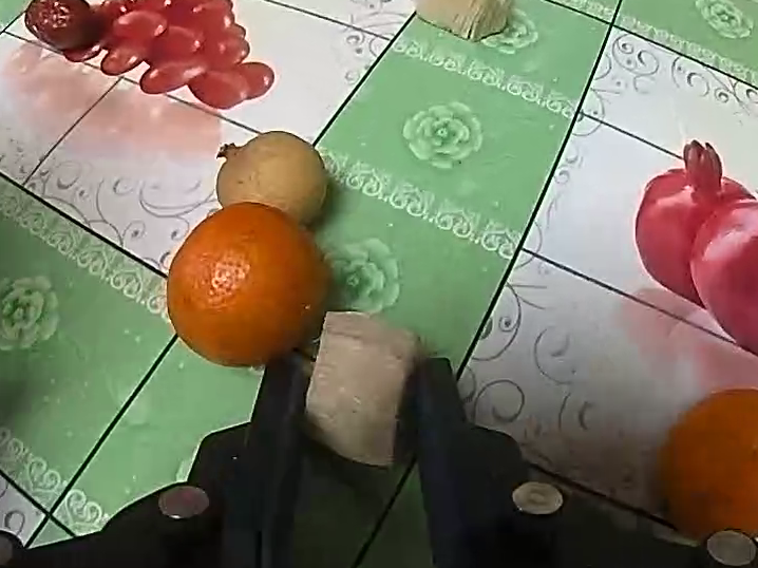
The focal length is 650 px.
<question>Rejecting the object shown higher in the frame, which of the pale chunk or the tan round fruit at column 275, row 176 would be chosen?
(a) the tan round fruit
(b) the pale chunk</question>
<answer>(b) the pale chunk</answer>
<question>Pushing the cloth at column 545, row 159 rightward: does that bring it nearer the image centre?
(a) yes
(b) no</question>
<answer>(b) no</answer>
